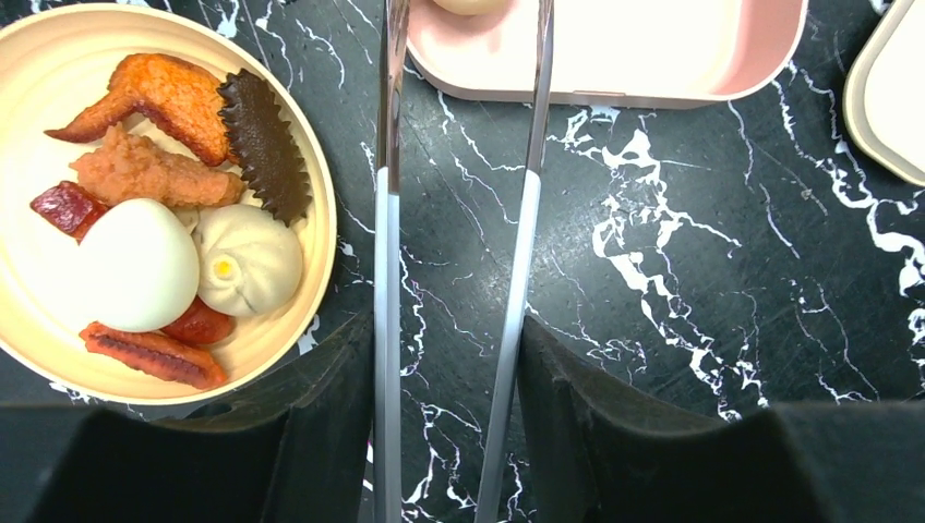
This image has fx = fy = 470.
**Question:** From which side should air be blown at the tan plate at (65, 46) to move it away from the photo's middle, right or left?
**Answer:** right

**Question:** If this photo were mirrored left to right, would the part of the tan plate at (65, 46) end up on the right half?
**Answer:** yes

